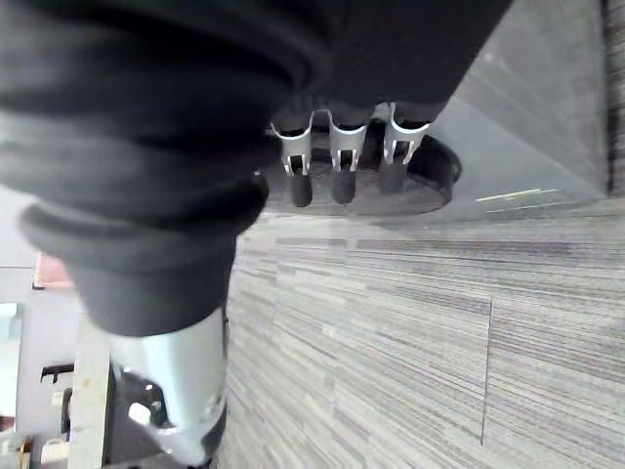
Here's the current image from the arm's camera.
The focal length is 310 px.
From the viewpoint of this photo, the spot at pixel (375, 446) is 763 millimetres away.
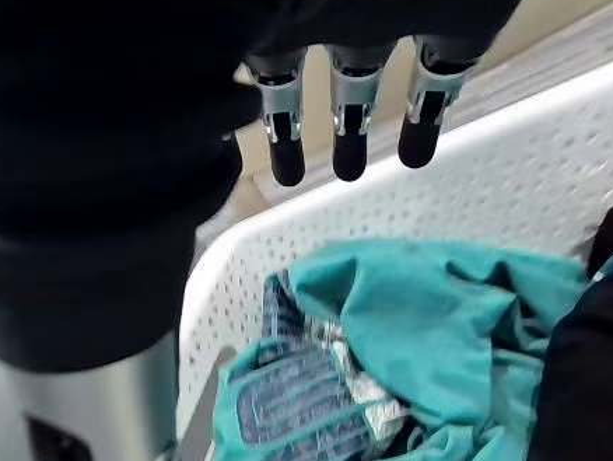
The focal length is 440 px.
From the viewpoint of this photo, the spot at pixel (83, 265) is 60 millimetres away.
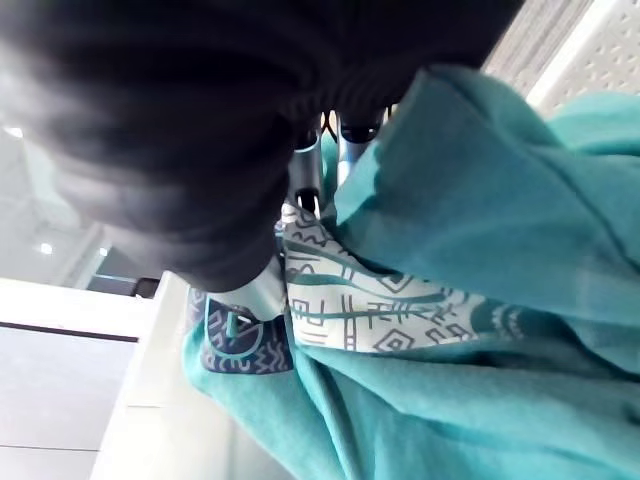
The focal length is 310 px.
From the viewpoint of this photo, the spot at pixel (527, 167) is 76 millimetres away.
